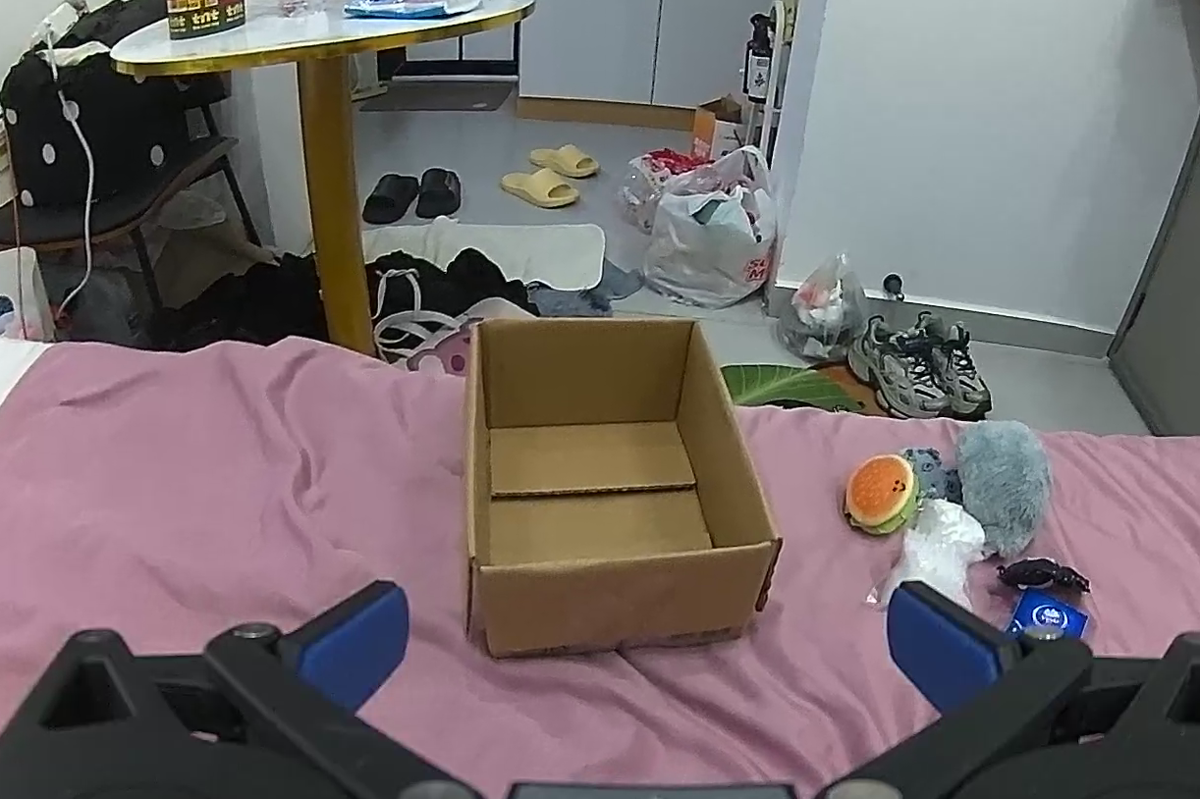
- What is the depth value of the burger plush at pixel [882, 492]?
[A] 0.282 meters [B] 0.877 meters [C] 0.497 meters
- C
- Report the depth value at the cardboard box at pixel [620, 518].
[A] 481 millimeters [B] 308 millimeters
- A
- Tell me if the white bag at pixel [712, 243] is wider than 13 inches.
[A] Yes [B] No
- B
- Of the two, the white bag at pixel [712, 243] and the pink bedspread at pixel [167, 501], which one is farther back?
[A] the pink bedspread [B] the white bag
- B
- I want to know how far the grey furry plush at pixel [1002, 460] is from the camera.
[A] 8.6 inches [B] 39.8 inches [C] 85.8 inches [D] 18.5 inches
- D
